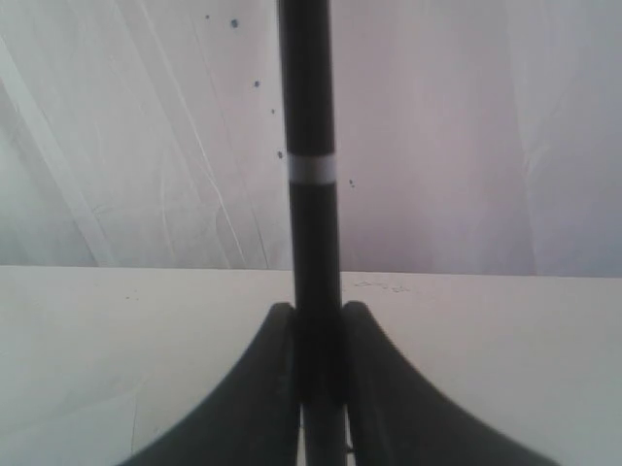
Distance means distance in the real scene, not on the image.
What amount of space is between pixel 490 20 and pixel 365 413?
20.81 inches

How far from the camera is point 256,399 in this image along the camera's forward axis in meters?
0.077

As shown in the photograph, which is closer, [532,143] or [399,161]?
[532,143]

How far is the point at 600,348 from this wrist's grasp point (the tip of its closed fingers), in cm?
40.7

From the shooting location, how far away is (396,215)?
2.186ft

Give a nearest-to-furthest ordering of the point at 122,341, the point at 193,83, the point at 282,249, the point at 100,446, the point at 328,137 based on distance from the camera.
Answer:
the point at 328,137 → the point at 100,446 → the point at 122,341 → the point at 193,83 → the point at 282,249

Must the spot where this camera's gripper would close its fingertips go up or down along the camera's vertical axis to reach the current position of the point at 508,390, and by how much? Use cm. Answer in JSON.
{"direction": "down", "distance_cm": 11.7}

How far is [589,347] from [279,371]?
0.437 m

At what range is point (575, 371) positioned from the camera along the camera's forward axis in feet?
1.344

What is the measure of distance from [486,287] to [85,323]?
21.40 inches

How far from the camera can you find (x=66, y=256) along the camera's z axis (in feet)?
3.457

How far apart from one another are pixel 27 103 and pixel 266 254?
0.520 m

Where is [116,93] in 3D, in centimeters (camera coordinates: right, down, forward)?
(-31.3, -19.2, 77.8)

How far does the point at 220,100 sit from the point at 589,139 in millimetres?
477

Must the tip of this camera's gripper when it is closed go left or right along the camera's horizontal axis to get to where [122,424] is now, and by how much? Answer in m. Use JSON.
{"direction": "left", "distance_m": 0.188}

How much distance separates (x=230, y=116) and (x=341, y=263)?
0.279 metres

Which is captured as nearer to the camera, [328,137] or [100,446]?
[328,137]

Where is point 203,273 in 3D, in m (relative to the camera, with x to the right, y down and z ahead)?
(-0.165, 0.095, 0.742)

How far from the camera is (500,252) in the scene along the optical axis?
24.84 inches

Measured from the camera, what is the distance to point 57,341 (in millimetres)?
659

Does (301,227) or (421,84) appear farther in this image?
(421,84)

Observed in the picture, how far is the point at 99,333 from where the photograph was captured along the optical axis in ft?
2.140

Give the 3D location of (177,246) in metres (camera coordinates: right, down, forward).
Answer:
(-0.247, 0.063, 0.889)

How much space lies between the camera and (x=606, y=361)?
1.349 ft

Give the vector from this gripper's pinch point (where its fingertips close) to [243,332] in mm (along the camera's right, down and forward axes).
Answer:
(-82, 110, 454)

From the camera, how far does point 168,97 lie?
739 mm

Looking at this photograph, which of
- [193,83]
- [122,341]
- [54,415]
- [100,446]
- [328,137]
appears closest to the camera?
[328,137]
